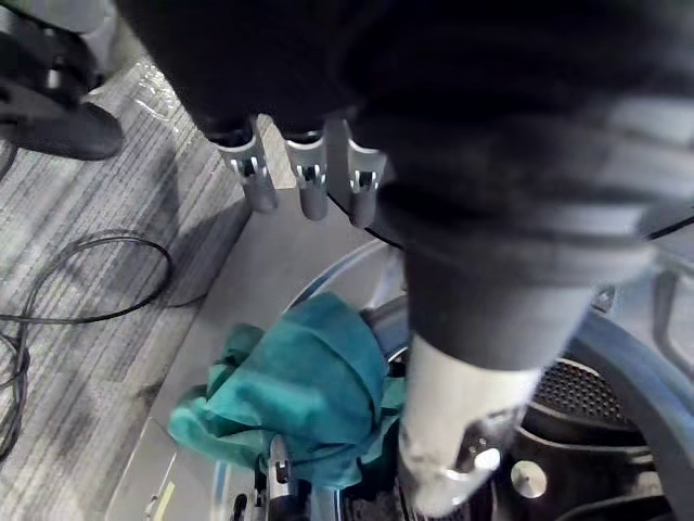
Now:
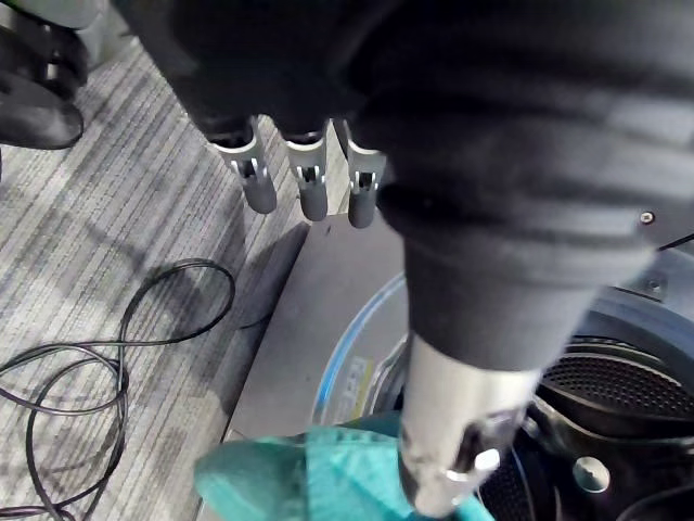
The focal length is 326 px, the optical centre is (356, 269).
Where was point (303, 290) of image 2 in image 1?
[242, 269]
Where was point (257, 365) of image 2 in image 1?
[186, 348]
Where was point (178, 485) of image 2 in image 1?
[88, 473]
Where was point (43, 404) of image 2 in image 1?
out of view
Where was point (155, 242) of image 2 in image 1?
[61, 204]
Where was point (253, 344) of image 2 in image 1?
[183, 325]
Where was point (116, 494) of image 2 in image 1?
[11, 482]
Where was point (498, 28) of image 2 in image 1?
on the gripper
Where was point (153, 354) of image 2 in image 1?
[57, 331]
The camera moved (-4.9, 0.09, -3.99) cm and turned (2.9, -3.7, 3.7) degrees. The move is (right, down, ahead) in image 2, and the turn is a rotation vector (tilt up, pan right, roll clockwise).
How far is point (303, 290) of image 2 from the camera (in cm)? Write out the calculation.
Same point in image 1: (242, 269)
Lens distortion: small
Corrected for the turn = (242, 269) rotated by (-2.9, 3.7, -3.7) degrees = (266, 292)
Disparity in x = 266 - 303 = -37 px
Pixels from centre = 266 - 356 = -90 px
Depth = (focal length · move right - pixels from centre · move ahead) / disparity = (326 · (-4.9) - (-90) · (-3.99)) / (-37) = (-1597.4 - 359.1) / (-37) = -1956.5 / (-37) = 52.9 cm
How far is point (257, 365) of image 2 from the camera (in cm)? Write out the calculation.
Same point in image 1: (186, 348)
Lens distortion: small
Corrected for the turn = (186, 348) rotated by (-2.9, 3.7, -3.7) degrees = (216, 373)
Disparity in x = 216 - 257 = -41 px
Pixels from centre = 216 - 356 = -140 px
Depth = (focal length · move right - pixels from centre · move ahead) / disparity = (326 · (-4.9) - (-140) · (-3.99)) / (-41) = (-1597.4 - 558.6) / (-41) = -2156 / (-41) = 52.6 cm
